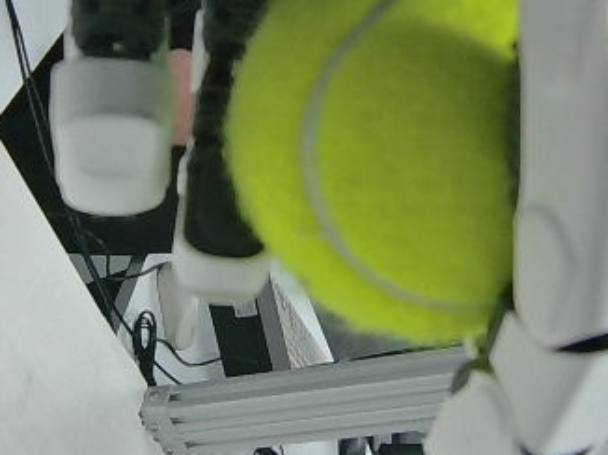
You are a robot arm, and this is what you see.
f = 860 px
**Question:** How far off is the spot at x=187, y=185 from the spot at x=12, y=187, in m?
**Answer:** 0.441 meters

**Question:** How far is the spot at x=262, y=151 from me, looking through this camera, in m?
**Answer:** 0.112 meters

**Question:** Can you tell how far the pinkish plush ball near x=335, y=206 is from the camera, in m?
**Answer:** No pinkish plush ball in view

**Question:** Locate the ball with one point.
**Answer:** x=385, y=144

